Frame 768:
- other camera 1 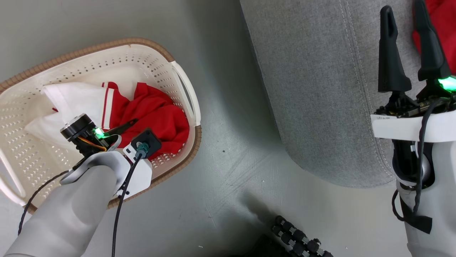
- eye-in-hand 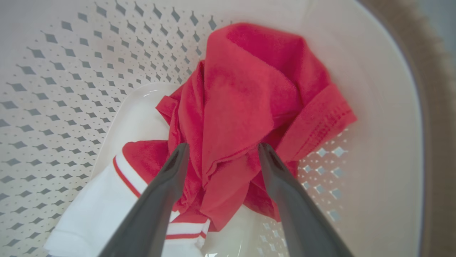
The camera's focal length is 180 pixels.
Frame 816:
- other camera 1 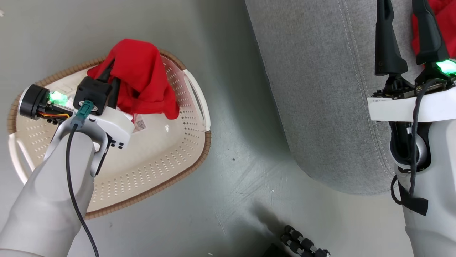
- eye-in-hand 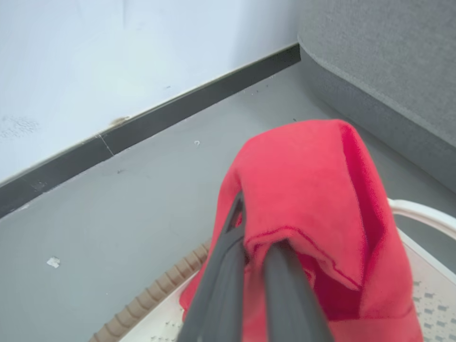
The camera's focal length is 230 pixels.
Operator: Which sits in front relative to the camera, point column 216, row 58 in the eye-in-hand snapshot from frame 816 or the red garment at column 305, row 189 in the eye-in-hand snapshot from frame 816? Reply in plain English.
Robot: The red garment at column 305, row 189 in the eye-in-hand snapshot from frame 816, by the look of it.
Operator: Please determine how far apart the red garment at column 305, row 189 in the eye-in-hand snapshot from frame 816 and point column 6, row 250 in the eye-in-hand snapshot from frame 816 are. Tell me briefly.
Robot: approx 40.8 cm
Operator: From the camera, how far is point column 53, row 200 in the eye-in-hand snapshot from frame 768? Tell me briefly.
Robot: 14.7 cm.
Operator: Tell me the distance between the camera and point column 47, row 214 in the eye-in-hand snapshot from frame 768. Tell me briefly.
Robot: Roughly 14.4 cm from the viewpoint.
